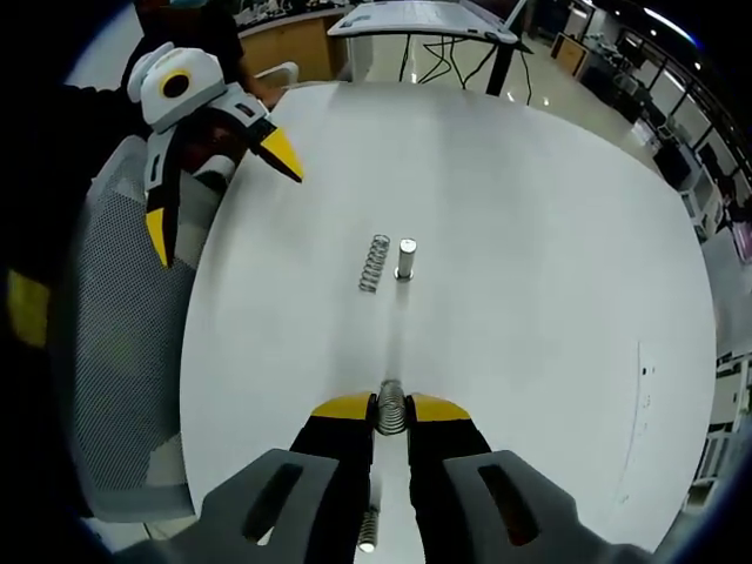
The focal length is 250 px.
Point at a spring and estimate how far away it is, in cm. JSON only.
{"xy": [380, 246], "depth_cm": 22.6}
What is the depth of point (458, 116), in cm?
30.1
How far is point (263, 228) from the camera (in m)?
0.240
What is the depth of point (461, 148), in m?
0.277
